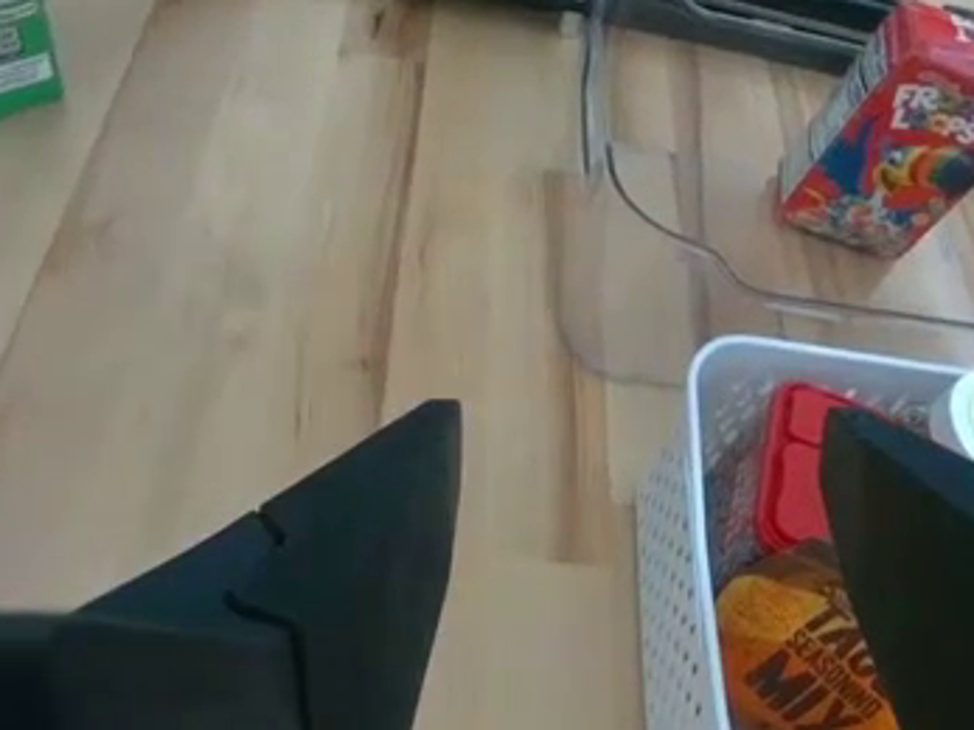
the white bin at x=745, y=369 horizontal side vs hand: Right
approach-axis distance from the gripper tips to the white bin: 19.4 cm
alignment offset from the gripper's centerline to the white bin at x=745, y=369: Right by 4.9 cm, down by 8.6 cm
